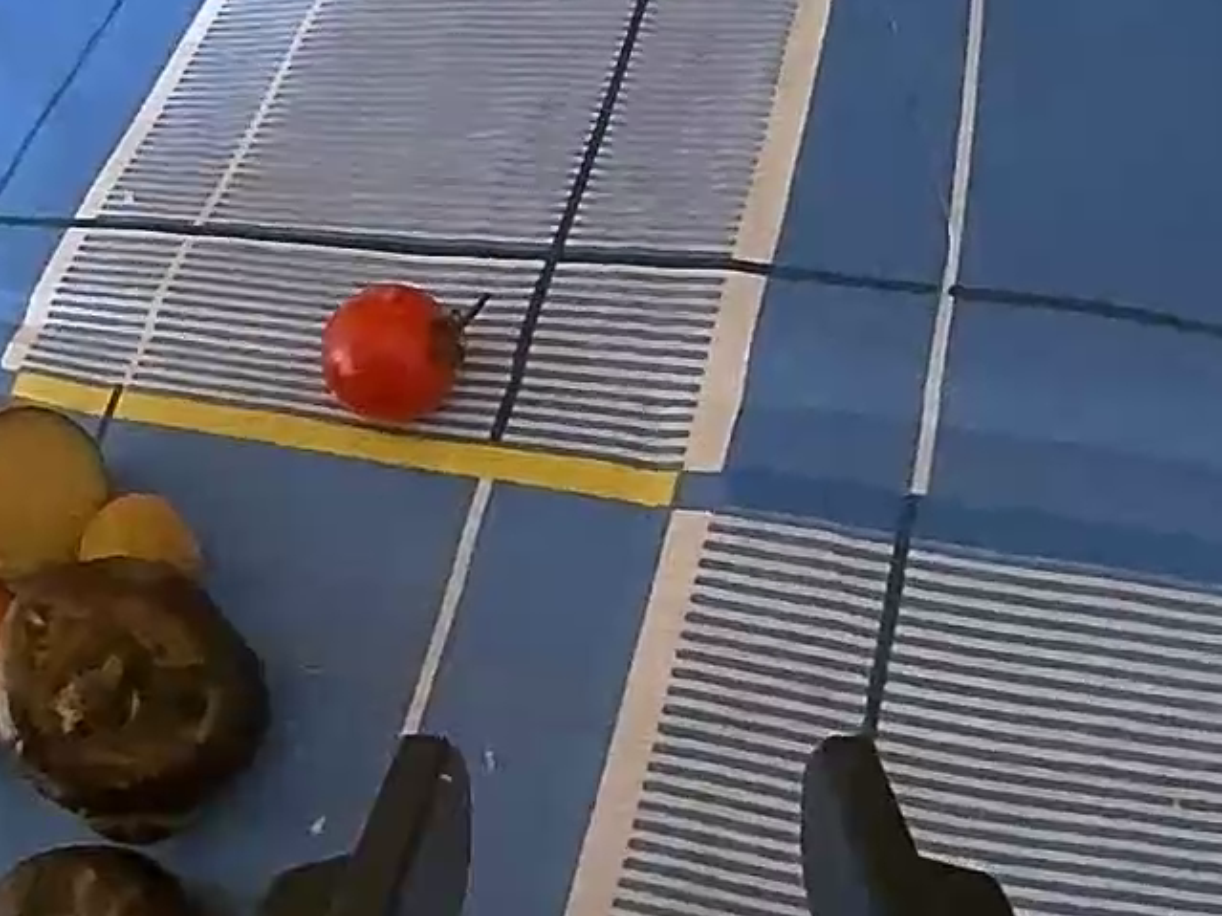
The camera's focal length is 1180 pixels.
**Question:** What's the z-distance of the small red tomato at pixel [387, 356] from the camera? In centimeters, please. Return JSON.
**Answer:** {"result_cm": 21.4}

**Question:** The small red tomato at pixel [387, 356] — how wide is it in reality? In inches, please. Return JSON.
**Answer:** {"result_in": 1.1}

